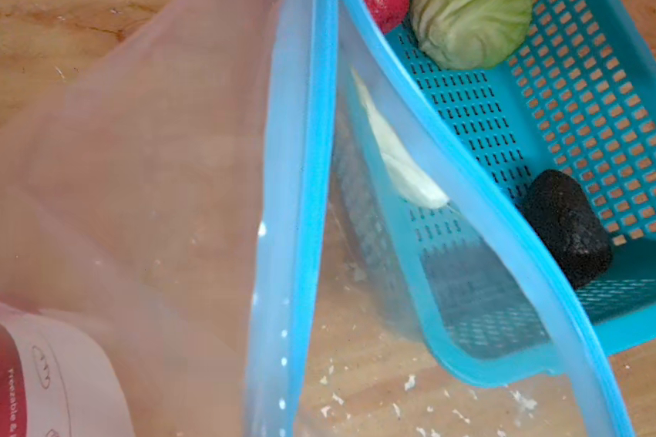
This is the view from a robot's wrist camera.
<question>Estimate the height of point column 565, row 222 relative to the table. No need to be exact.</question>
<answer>5 cm</answer>
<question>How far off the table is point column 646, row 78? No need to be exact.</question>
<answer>10 cm</answer>
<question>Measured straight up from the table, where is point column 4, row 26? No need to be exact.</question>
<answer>0 cm</answer>
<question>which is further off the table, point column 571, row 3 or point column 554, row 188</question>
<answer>point column 571, row 3</answer>
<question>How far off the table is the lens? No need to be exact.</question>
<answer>34 cm</answer>
